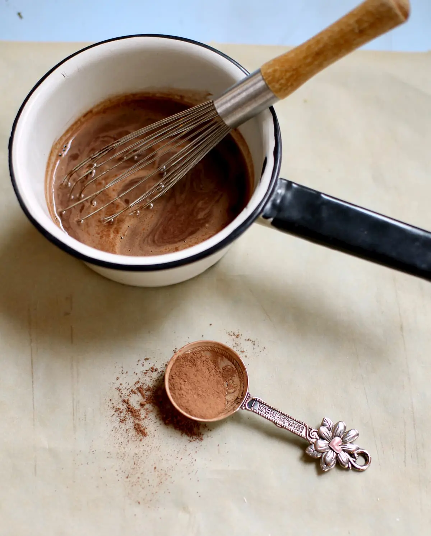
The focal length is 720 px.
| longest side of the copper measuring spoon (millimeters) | 125 |
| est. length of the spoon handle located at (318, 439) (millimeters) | 79 |
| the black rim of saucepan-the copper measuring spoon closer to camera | black rim of saucepan |
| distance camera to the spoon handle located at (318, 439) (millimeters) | 406 |
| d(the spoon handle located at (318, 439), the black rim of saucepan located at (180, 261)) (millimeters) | 135 |
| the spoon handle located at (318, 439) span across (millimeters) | 23 |
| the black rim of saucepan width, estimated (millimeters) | 130 |
